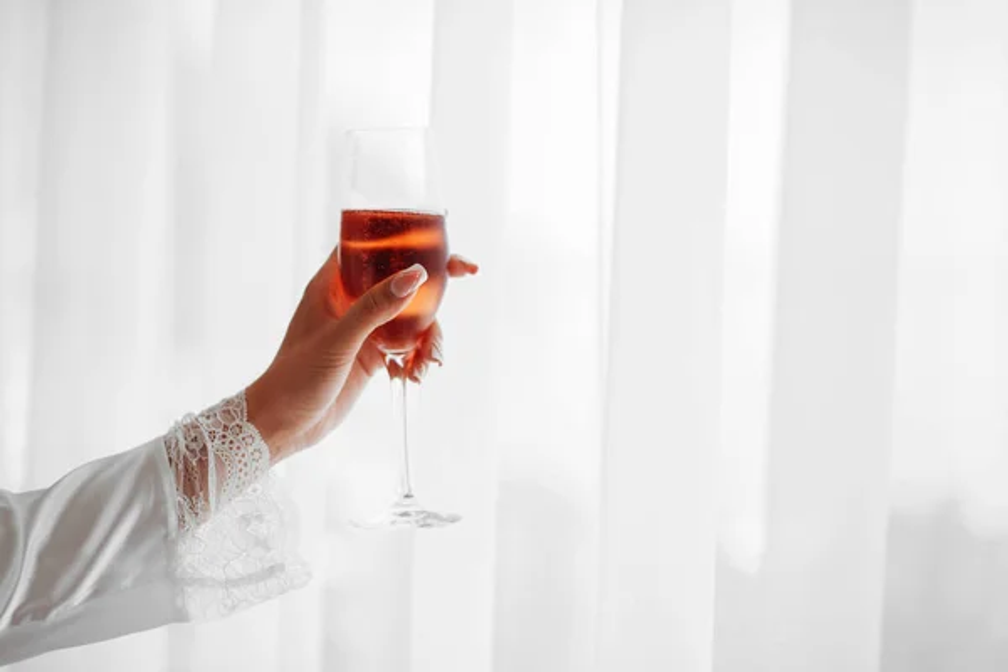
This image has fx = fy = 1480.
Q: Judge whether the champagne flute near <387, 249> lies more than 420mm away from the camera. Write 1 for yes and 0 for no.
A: 1
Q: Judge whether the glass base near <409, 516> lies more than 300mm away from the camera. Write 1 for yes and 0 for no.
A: 1
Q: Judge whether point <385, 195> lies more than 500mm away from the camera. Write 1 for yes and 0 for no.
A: 1
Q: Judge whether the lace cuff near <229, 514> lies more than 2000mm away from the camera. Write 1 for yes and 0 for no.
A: 0
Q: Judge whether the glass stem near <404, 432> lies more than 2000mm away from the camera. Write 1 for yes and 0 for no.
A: 0
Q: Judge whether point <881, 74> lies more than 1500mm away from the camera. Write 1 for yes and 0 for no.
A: 0
